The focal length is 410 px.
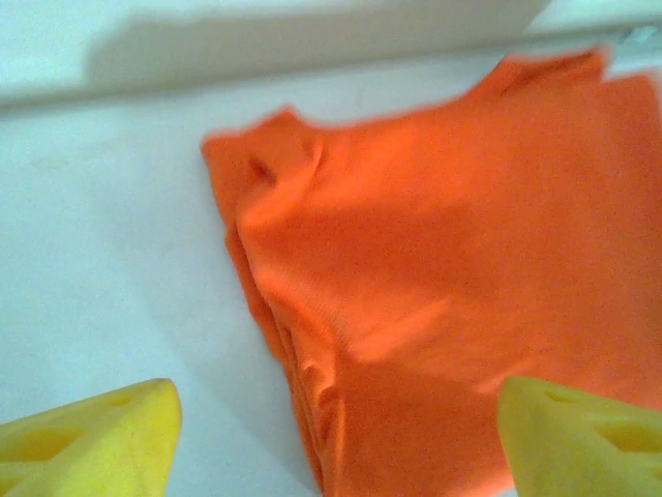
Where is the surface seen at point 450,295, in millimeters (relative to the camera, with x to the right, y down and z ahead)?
(52, 21, 177)

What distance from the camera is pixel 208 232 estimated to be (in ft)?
0.657

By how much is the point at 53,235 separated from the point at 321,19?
0.171m

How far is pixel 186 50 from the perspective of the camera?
207 mm

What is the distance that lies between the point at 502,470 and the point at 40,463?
172 mm

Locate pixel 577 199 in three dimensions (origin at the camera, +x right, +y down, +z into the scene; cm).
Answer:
(12.5, -2.5, 20.5)

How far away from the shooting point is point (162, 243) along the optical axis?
196mm

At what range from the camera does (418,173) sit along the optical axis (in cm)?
18.5

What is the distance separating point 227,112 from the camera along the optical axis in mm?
218

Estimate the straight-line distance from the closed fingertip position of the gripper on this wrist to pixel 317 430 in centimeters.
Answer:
9.0

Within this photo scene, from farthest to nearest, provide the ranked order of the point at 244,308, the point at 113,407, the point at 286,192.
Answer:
the point at 244,308 > the point at 286,192 > the point at 113,407

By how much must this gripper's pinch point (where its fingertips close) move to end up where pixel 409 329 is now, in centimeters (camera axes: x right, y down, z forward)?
(3.2, 0.1, 8.4)

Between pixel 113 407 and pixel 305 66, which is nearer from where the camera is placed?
pixel 113 407

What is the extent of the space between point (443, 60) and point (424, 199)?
4.77 inches

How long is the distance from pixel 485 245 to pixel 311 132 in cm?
9.5

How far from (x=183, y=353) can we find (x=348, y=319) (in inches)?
3.05

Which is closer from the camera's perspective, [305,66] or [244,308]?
[244,308]

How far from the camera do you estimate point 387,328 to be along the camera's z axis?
17.7cm

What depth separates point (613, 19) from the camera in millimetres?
282

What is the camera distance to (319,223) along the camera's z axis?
6.89 inches

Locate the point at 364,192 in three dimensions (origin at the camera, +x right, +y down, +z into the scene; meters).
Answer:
(0.014, -0.024, 0.178)

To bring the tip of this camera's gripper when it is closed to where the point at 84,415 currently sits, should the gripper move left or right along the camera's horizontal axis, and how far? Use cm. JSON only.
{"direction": "left", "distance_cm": 4.7}

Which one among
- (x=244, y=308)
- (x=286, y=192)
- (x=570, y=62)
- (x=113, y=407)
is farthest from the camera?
(x=570, y=62)

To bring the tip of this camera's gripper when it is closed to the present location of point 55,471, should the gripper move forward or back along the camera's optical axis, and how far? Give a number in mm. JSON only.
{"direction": "back", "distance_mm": 36}

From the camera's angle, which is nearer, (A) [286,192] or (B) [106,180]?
(A) [286,192]

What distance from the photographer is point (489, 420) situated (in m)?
0.177

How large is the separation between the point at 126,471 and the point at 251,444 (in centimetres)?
11.9
